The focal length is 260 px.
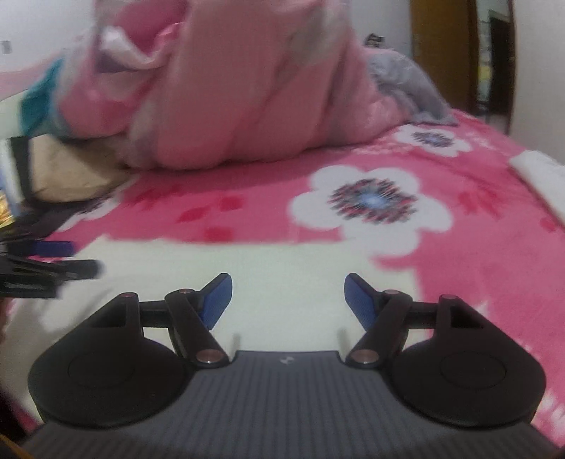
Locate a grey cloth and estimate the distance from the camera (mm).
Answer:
(406,88), 661 mm

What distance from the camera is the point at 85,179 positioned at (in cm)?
47.8

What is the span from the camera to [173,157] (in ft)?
1.494

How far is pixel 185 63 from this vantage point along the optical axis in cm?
33.0

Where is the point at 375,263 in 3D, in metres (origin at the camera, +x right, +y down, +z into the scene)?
(0.093, 0.043, 0.266)

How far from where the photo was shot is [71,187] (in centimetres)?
42.3

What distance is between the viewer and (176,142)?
43.0cm

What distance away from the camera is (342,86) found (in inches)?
18.67

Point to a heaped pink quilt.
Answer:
(247, 88)

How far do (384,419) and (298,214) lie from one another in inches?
13.02

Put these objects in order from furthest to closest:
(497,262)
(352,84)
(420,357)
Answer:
(352,84), (497,262), (420,357)

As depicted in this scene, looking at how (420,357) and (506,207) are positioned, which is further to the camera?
(506,207)

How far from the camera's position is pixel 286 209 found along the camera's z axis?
380mm

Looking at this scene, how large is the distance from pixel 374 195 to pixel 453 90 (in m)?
2.209

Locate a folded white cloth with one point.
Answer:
(537, 170)

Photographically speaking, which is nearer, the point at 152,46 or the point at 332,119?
the point at 152,46

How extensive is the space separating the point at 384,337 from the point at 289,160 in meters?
0.486

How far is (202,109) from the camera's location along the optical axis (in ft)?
1.255

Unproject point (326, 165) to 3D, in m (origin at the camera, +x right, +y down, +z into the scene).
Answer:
(0.072, -0.109, 0.487)

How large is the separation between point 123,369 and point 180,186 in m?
0.478

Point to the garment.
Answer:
(265, 275)
